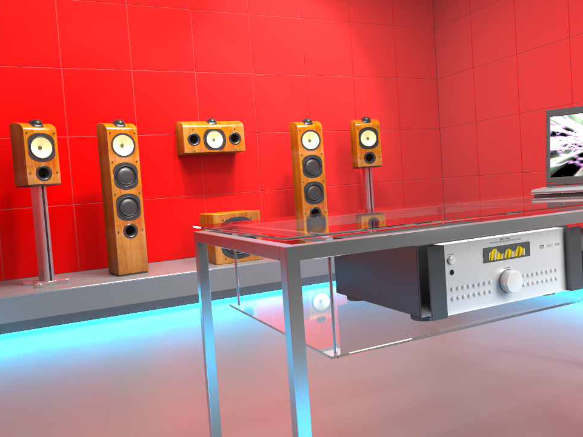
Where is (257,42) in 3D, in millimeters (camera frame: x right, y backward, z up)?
(-287, -4576, 1501)

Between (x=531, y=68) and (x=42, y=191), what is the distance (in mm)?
3837

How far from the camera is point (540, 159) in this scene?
4.39 metres

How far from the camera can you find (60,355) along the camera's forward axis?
2.73 metres

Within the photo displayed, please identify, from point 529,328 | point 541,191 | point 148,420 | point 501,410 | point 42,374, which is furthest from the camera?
point 529,328

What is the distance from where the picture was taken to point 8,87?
3.78 metres

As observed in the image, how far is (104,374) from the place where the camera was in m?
2.38

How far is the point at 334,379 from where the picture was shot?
2.13 m

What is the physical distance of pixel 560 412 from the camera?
1.70 metres

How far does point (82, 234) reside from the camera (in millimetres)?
4015

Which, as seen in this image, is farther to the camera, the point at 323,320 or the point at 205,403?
the point at 205,403

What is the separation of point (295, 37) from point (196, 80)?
3.29 ft

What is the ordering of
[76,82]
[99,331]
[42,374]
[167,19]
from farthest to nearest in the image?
[167,19] > [76,82] > [99,331] > [42,374]

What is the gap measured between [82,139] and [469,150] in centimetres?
343

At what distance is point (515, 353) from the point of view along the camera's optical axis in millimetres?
2276

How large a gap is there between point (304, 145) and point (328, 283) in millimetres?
1092

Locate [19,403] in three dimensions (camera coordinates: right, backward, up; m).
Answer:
(-1.06, -2.11, -0.72)

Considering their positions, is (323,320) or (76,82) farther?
(76,82)

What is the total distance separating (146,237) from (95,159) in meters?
0.70

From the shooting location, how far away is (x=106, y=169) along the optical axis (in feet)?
11.8

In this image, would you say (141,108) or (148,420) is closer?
(148,420)

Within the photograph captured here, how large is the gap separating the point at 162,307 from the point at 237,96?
1.88 metres

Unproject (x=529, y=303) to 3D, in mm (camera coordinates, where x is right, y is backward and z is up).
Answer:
(521, -1175, -186)
